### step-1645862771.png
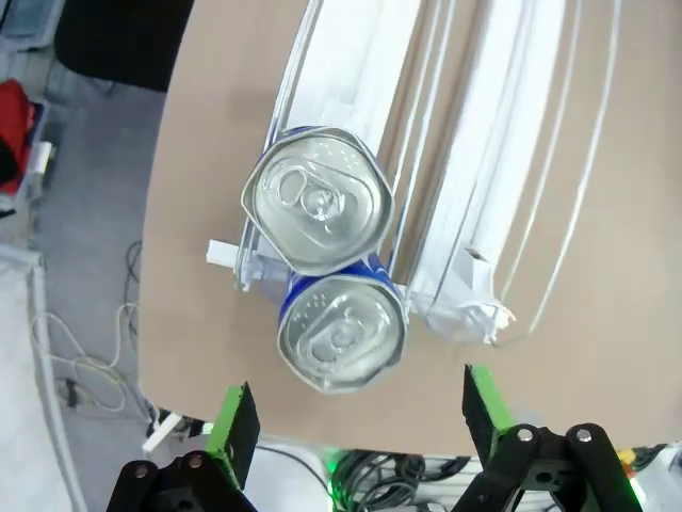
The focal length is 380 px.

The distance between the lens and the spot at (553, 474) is 0.086 m.
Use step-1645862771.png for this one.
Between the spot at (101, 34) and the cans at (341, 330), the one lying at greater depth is the spot at (101, 34).
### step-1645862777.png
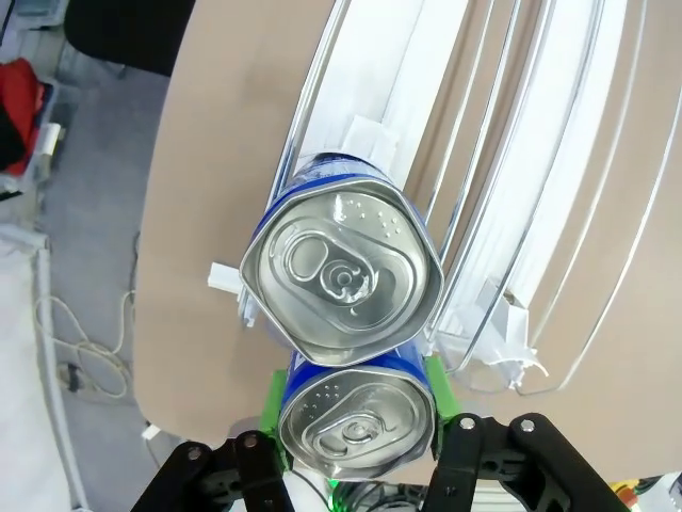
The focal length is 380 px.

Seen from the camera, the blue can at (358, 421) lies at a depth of 0.114 m.
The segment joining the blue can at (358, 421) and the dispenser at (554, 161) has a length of 0.208 m.
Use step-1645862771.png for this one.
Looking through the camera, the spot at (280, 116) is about 0.246 m away.
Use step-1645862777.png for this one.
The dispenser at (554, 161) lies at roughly 0.221 m from the camera.
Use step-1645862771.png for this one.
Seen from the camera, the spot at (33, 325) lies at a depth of 1.205 m.
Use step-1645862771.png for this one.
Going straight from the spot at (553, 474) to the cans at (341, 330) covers 0.092 m.
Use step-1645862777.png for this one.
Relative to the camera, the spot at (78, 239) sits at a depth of 1.153 m.
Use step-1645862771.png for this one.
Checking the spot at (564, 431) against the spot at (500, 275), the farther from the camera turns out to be the spot at (564, 431).
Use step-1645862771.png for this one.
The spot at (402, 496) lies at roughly 0.527 m from the camera.
